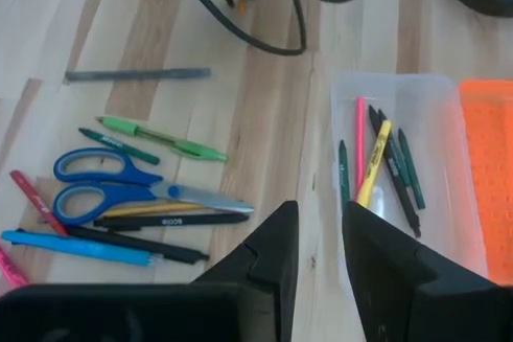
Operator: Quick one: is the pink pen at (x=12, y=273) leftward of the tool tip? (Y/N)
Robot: Y
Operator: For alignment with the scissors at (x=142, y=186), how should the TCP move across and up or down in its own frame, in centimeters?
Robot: Left: 15.1 cm, down: 8.6 cm
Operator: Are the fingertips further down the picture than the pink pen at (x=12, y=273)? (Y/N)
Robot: N
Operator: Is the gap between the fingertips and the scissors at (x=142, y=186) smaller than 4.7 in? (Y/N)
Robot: N
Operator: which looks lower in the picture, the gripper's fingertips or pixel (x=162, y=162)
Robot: The gripper's fingertips
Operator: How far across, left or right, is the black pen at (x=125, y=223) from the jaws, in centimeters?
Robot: Left: 16.3 cm
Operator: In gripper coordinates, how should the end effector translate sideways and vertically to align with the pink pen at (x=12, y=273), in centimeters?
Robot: Left: 25.4 cm, down: 14.5 cm
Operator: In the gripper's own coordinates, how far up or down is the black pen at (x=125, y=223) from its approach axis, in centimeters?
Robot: Down: 11.5 cm
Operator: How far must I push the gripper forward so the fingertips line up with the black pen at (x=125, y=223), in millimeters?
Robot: 179 mm
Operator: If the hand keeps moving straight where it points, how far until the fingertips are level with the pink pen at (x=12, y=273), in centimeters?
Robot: 14.5 cm
